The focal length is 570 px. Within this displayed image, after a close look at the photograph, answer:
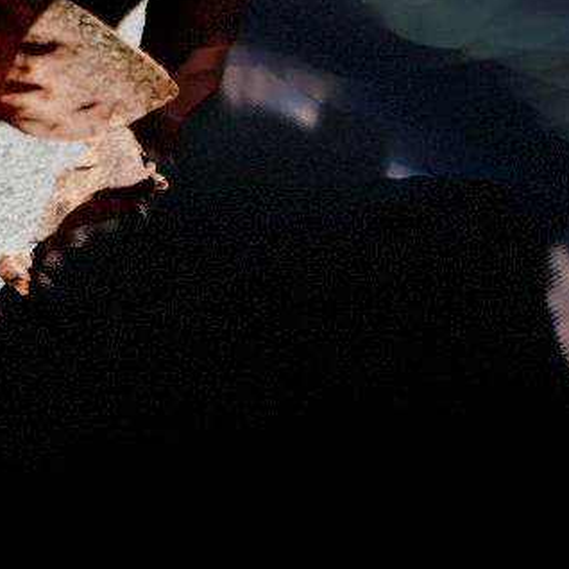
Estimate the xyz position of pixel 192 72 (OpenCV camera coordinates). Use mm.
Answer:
(-2235, -4929, 13328)

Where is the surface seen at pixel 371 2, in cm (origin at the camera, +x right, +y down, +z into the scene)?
(211, -730, 1556)

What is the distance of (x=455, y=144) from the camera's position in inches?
463

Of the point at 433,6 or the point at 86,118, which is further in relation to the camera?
the point at 433,6

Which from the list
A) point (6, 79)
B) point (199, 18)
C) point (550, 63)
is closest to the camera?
point (6, 79)

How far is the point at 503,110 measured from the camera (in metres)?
12.5

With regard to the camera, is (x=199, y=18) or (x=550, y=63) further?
(x=199, y=18)

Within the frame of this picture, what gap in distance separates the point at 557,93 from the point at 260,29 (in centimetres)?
691

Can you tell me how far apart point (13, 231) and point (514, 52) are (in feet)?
38.2

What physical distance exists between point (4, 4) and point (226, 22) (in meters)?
5.49

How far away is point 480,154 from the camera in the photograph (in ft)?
37.9

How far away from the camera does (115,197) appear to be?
33.2 ft

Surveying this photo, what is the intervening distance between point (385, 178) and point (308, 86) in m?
3.38

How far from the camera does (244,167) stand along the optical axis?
1116cm

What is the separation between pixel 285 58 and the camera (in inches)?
541

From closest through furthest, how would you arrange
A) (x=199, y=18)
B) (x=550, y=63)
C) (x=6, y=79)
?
(x=6, y=79) < (x=550, y=63) < (x=199, y=18)

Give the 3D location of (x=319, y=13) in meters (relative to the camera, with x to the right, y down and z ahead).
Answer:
(0.77, -6.94, 15.18)

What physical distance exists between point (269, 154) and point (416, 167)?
2.77 metres

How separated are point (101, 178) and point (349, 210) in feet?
14.9

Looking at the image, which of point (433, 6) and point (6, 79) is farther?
point (433, 6)

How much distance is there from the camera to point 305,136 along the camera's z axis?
11.8 metres

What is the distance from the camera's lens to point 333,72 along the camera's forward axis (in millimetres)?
13379

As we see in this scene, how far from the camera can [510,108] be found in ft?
41.2
